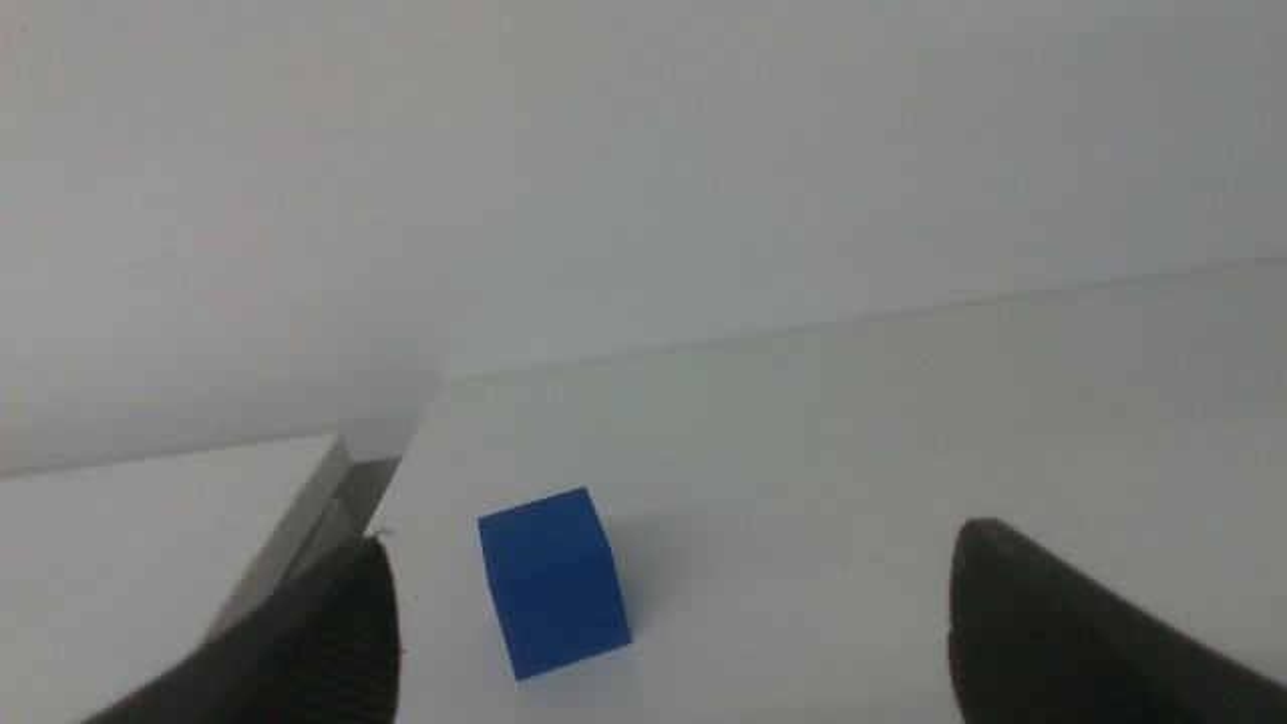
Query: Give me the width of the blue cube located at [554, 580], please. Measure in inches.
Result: 1.9 in
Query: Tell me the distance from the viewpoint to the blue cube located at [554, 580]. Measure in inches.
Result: 14.1 in
